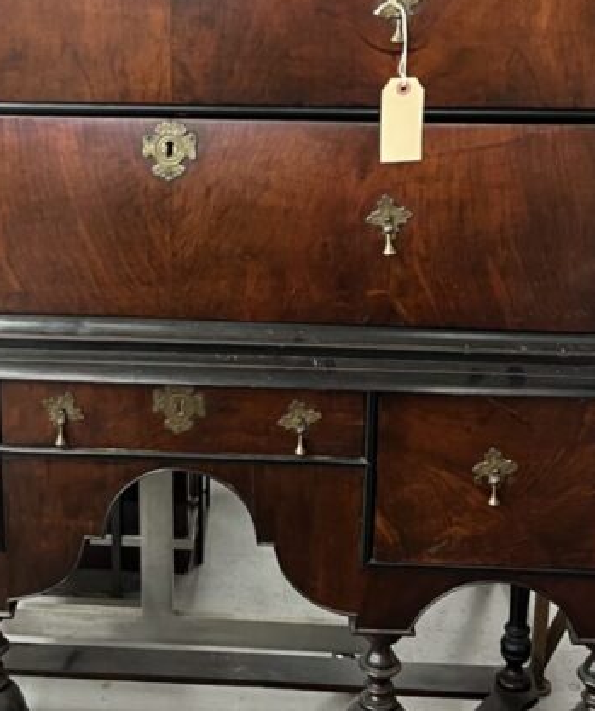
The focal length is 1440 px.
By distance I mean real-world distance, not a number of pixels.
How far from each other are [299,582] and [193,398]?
0.25 m

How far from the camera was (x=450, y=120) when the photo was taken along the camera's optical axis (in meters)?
1.49

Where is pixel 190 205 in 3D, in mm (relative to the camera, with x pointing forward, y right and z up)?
(1531, -115, 161)

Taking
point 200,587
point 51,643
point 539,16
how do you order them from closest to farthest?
point 539,16, point 51,643, point 200,587

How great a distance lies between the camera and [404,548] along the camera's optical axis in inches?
64.9

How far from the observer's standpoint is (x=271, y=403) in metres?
1.59

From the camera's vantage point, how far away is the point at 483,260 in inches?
60.8

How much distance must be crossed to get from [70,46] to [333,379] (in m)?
0.45

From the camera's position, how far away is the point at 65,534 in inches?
65.2

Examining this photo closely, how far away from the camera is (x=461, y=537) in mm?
1644

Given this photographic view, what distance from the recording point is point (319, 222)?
5.03ft

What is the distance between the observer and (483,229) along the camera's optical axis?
1.53 metres

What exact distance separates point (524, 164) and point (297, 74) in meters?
0.25

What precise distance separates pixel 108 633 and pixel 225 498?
837 mm

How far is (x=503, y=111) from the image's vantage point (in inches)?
58.6

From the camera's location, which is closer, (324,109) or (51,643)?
(324,109)

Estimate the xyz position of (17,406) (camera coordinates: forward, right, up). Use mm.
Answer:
(1590, -311, -57)

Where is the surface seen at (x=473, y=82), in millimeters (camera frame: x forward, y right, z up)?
(1479, 180, 281)

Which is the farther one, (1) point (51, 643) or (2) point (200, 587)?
(2) point (200, 587)

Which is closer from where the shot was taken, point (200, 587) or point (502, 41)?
point (502, 41)

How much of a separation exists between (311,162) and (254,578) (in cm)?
143

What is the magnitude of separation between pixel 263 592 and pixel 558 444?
1.26 metres

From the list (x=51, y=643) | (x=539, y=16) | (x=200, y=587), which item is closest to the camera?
(x=539, y=16)
